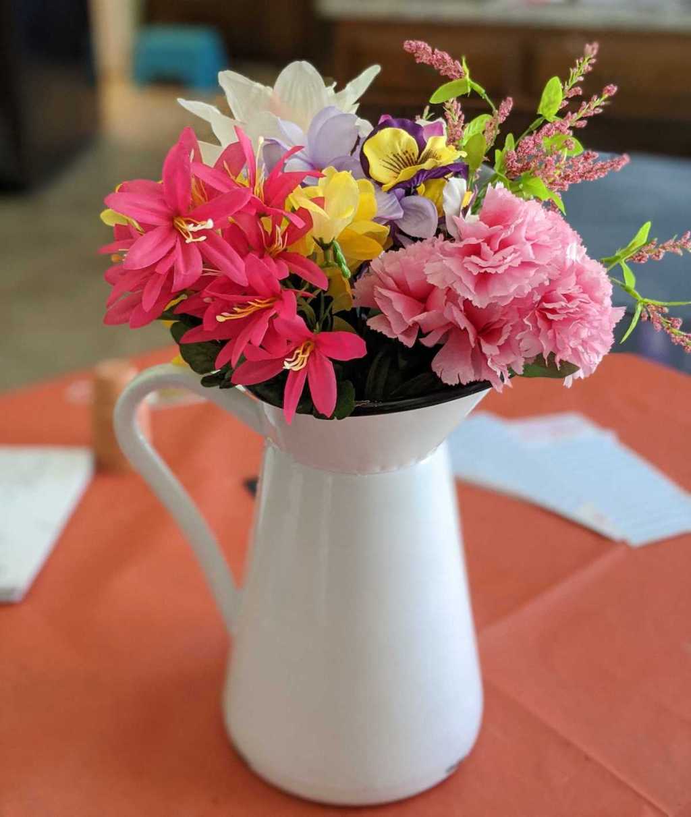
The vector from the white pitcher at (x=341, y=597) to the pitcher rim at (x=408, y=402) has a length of 5 inches.
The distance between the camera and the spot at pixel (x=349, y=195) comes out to 27 inches.
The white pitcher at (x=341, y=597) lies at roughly 32 inches from the camera.
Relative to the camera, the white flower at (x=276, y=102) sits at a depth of 30 inches.
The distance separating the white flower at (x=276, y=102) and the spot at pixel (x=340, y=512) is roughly 9 inches.
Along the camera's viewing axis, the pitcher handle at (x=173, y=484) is 35 inches out.
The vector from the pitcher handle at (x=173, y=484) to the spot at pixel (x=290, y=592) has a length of 5 inches.
